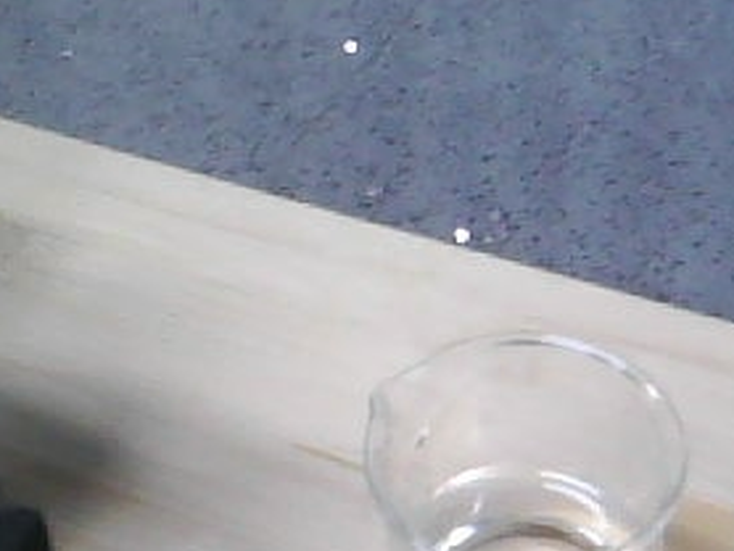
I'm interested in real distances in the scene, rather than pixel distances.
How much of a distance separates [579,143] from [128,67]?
0.151 meters

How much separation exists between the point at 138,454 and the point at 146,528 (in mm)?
20

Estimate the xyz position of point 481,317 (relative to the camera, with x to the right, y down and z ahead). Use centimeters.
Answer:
(2.7, 1.0, 30.3)

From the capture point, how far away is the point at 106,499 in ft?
0.894

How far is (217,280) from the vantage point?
0.319 m

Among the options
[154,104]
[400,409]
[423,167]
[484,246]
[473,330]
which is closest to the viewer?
[400,409]

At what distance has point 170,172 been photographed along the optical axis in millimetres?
353

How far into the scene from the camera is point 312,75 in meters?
0.417

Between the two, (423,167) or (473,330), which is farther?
(423,167)

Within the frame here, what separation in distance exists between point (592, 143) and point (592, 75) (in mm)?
36

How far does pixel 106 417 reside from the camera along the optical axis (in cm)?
28.9

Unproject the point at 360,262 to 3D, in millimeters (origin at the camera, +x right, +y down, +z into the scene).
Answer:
(-2, -3, 320)

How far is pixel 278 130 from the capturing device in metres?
0.396

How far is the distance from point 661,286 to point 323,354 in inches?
3.71

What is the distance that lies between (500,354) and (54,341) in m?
0.133

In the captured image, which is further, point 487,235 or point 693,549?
point 487,235

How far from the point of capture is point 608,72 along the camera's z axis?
1.336ft

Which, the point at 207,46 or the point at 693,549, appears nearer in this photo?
the point at 693,549

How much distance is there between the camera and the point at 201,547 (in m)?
0.261

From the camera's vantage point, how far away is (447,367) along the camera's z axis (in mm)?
213

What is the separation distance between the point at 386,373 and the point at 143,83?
171 millimetres

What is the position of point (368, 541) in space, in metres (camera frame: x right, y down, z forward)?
(0.000, 0.053, 0.259)

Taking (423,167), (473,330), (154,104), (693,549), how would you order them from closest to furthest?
(693,549) < (473,330) < (423,167) < (154,104)
